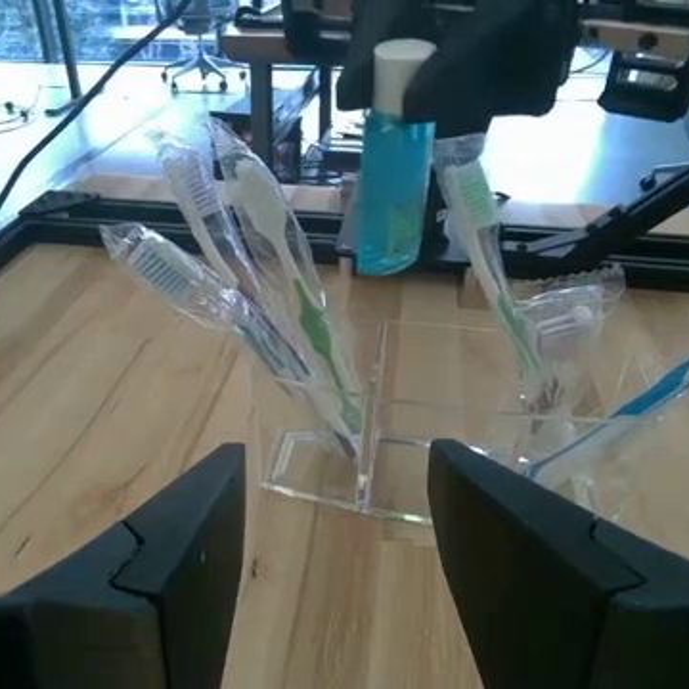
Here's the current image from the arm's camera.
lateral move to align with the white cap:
2.8 centimetres right
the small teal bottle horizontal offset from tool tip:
3.0 centimetres right
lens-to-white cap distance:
21.2 centimetres
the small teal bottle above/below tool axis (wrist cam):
4.2 centimetres up
